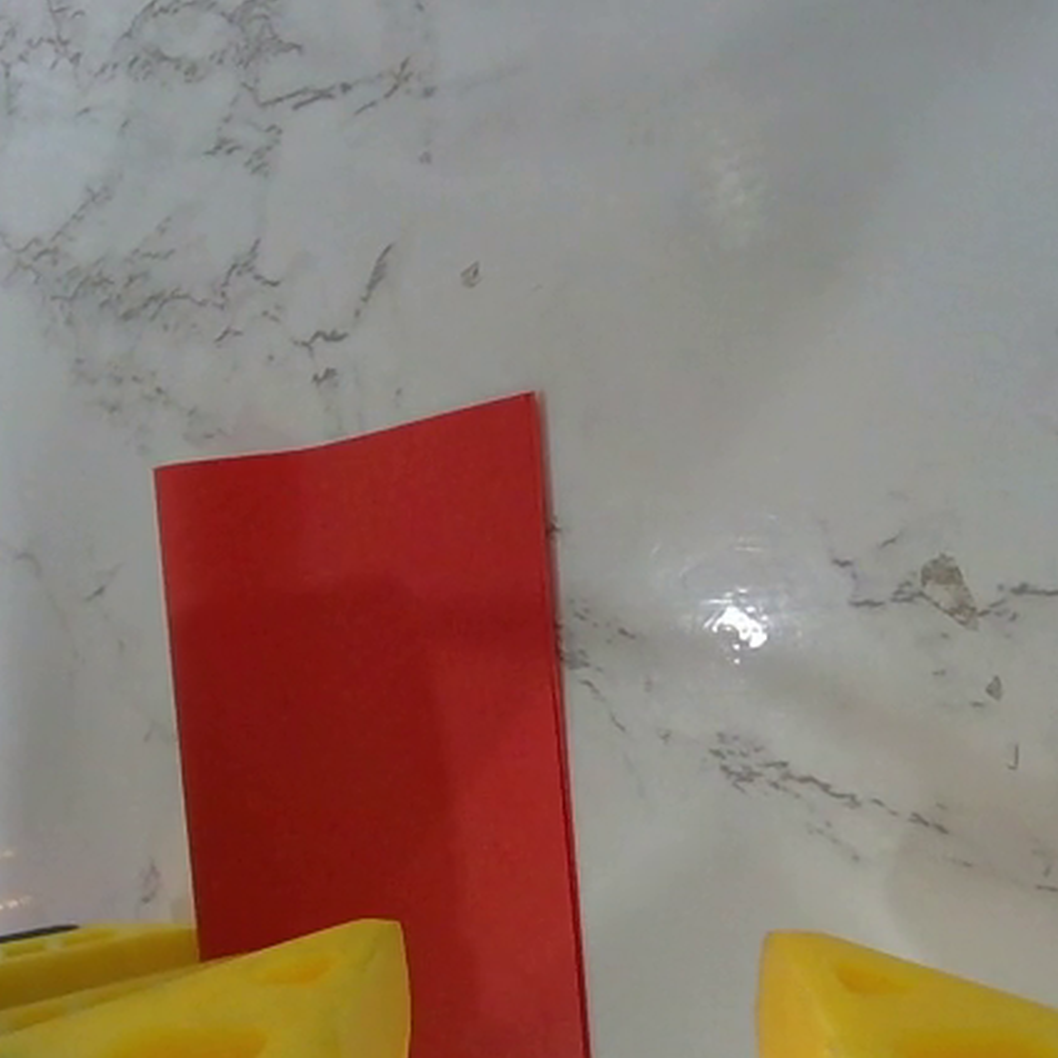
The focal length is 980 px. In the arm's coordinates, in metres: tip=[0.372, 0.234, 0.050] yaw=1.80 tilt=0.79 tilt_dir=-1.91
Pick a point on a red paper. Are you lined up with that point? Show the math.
Red paper: pixel (357, 583)
Going straight down, the gripper lands at: (779, 882)
Gap right in the picture: about -0.082 m
Gap up in the picture: about 0.036 m
Picture right, in the arm's axes = (cos(yaw), sin(yaw)) = (cos(1.80), sin(1.80)) = (-0.227, 0.974)
Picture up, in the arm's axes = (-sin(yaw), cos(yaw)) = (-0.974, -0.227)
Move = gap right * picture right + gap up * picture up = -0.082 * (-0.227, 0.974) + 0.036 * (-0.974, -0.227) = (-0.016, -0.088) m
Goal = tip + move = (0.372, 0.234) + (-0.016, -0.088) = (0.356, 0.146) m
Distance to move = sqrt((-0.016)^2 + (-0.088)^2) = 0.089 m
Lined up (within 0.02 m)? 0.089 >= 0.02, so no
